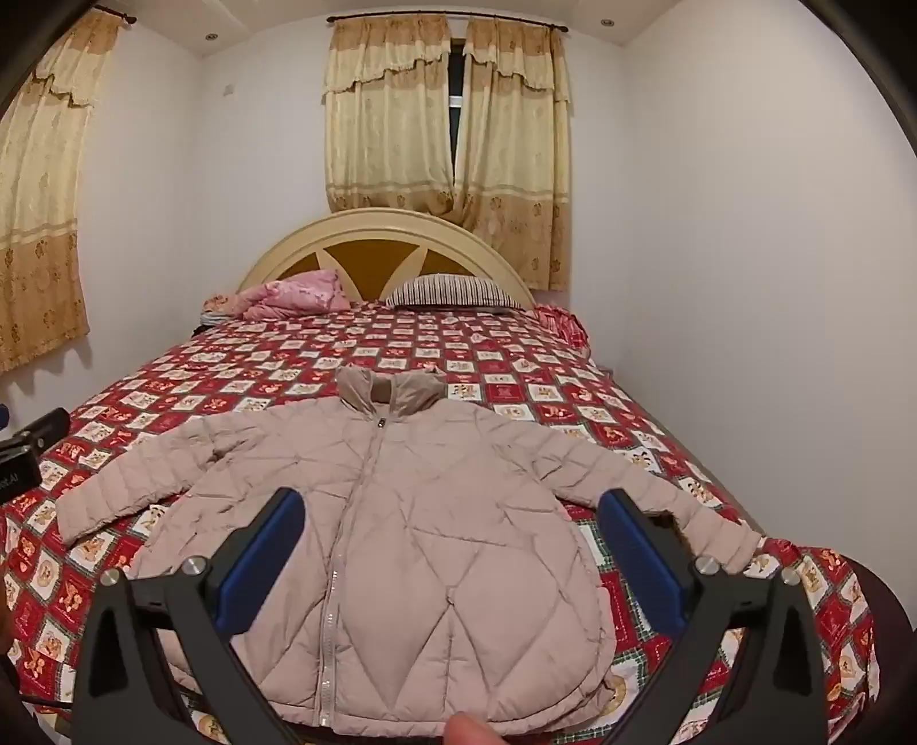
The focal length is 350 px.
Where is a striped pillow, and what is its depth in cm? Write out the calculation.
Location: (431, 290)
Edge pixels: (394, 290), (504, 291)
Apparent size = √((504 − 394)² + (291 − 290)²) = 110 px
True size ≈ 51.3 cm
Distance from the camera = focal length × true size ÷ apparent size = 350 × 51.3 ÷ 110 = 163.2 cm
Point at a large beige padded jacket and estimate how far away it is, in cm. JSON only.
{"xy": [437, 585], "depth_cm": 28.6}
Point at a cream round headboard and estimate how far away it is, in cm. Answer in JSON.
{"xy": [377, 249], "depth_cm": 175.6}
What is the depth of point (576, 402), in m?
0.734
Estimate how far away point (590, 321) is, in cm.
191.8
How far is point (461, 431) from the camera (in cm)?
54.2
